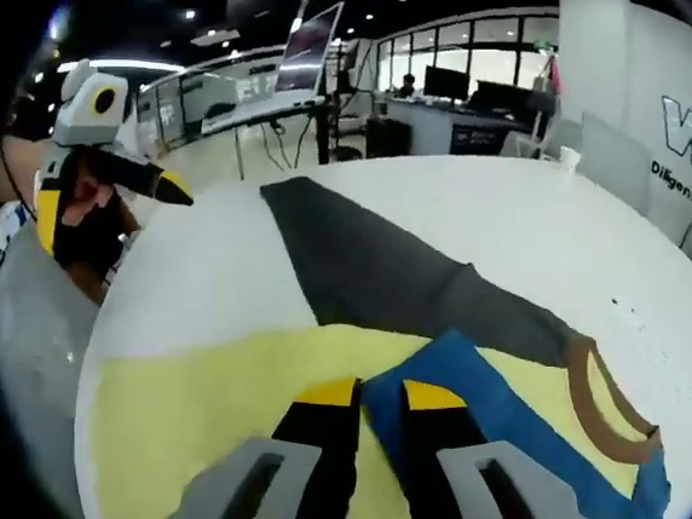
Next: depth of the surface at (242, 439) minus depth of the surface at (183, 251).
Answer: -16.4 centimeters.
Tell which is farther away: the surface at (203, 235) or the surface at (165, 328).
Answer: The surface at (203, 235).
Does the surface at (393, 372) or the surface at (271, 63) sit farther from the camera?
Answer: The surface at (271, 63).
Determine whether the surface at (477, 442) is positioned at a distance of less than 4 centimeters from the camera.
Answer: Nope.
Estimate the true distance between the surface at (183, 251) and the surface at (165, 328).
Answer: 12.7 centimeters.
